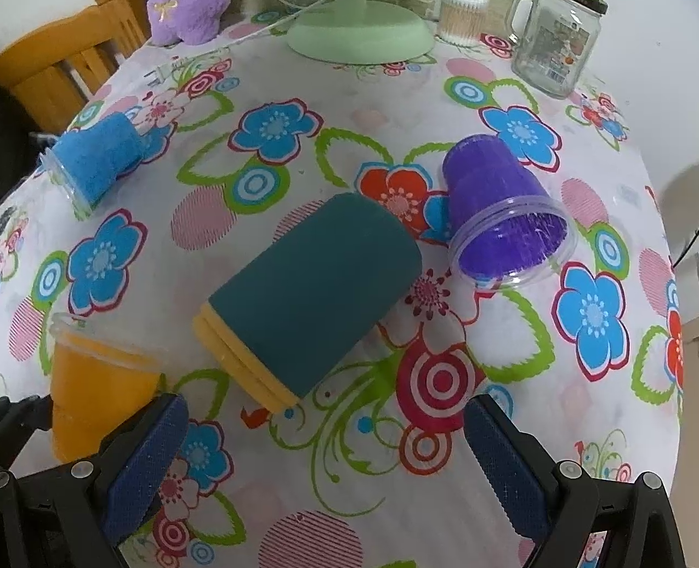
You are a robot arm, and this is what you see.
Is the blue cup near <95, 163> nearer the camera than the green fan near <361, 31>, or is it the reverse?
The blue cup
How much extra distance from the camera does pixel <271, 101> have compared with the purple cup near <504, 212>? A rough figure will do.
13 cm
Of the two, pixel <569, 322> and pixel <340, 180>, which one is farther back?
Pixel <340, 180>
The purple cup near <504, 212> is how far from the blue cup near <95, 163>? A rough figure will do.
29 cm
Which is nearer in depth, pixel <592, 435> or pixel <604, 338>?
Pixel <592, 435>
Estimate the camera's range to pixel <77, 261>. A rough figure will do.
22 cm
